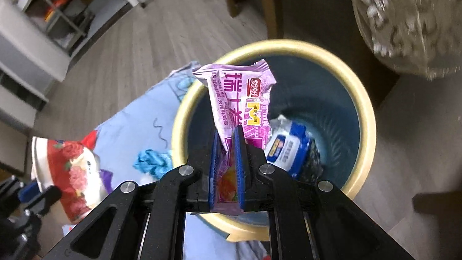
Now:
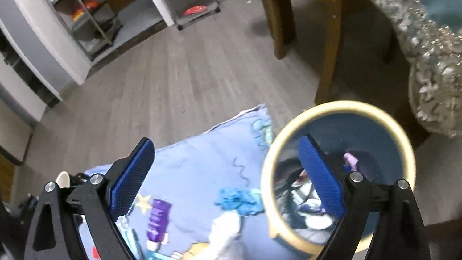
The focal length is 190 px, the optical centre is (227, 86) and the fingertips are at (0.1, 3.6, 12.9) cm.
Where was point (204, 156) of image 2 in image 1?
[135, 121]
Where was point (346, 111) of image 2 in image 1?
[272, 51]
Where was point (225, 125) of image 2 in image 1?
[154, 88]
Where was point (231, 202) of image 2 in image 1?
[145, 164]
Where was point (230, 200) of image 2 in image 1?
[143, 162]
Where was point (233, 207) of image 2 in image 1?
[147, 170]
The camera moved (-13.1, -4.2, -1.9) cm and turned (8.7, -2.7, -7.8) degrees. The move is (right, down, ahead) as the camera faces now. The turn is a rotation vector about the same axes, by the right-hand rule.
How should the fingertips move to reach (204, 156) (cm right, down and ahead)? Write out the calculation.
Match in image 1: (135, 121)
Lens distortion: too large to triangulate
Depth ≈ 35.4 cm
Right of the camera ≈ -4.5 cm
Down from the camera ≈ 13.6 cm
Offset = (right, down, depth) − fingertips = (-4.5, 13.6, 35.4) − (0.1, 3.6, 12.9) = (-4.6, 10.0, 22.5) cm
Would closing now pinch that exact spot? no
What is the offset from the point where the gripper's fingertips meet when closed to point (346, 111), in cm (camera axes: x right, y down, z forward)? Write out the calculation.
Match in image 1: (272, 51)
Lens distortion: too large to triangulate
Depth ≈ 29.0 cm
Right of the camera ≈ 21.4 cm
Down from the camera ≈ 4.4 cm
Offset = (right, down, depth) − fingertips = (21.4, 4.4, 29.0) − (0.1, 3.6, 12.9) = (21.3, 0.8, 16.1) cm
Would closing now pinch that exact spot? no
